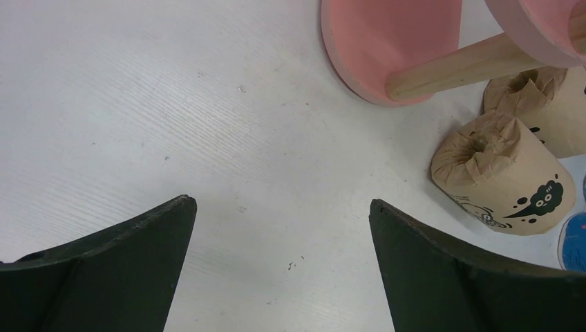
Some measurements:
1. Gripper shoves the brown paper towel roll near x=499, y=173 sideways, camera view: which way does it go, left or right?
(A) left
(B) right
(B) right
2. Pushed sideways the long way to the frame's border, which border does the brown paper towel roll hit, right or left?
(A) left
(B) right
(A) left
